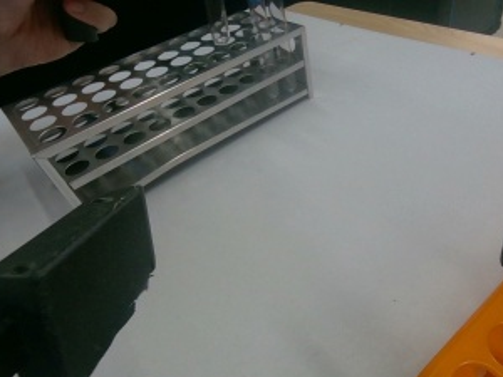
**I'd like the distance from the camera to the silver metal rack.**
Roughly 0.267m.

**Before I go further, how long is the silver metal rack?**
Roughly 0.240m.

